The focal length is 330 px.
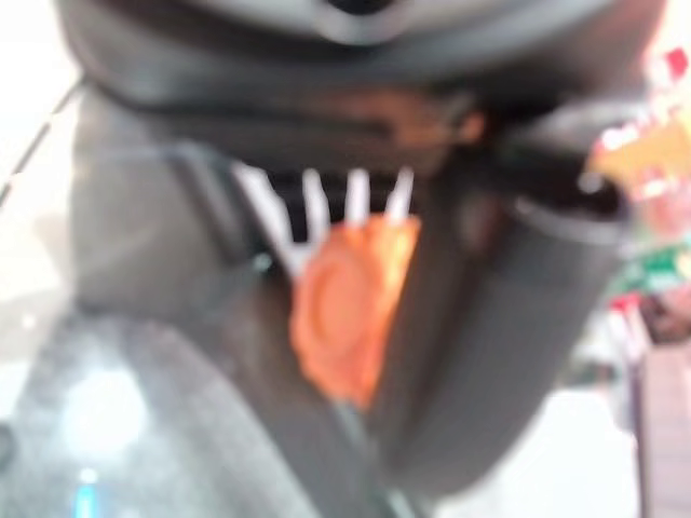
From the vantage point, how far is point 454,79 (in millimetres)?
42

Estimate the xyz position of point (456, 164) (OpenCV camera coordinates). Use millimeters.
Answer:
(17, -19, 57)

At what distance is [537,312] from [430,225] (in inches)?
0.90

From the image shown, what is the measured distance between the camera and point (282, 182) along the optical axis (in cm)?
11.8

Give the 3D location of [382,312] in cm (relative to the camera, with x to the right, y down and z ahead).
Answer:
(0.8, 1.5, 11.8)

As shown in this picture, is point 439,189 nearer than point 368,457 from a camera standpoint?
Yes

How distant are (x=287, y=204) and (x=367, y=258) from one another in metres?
0.038

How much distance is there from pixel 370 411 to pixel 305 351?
1.94 inches

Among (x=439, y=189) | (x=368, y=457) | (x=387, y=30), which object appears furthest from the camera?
(x=368, y=457)

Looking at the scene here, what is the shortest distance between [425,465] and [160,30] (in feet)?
0.297

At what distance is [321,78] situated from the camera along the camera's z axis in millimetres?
43

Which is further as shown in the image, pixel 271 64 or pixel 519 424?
pixel 519 424

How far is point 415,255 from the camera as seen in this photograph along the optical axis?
0.066m

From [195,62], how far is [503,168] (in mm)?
47

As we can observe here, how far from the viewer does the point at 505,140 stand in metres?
0.053

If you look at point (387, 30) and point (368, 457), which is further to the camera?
point (368, 457)

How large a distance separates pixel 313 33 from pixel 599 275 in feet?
0.164

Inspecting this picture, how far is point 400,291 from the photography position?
0.071 metres

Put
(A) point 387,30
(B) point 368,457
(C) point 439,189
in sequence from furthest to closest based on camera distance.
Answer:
(B) point 368,457 → (C) point 439,189 → (A) point 387,30

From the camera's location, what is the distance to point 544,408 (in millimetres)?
63

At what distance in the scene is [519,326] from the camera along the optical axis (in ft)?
0.168

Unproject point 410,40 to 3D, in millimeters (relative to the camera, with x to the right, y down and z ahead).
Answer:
(6, -27, 39)

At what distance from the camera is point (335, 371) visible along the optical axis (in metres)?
0.124
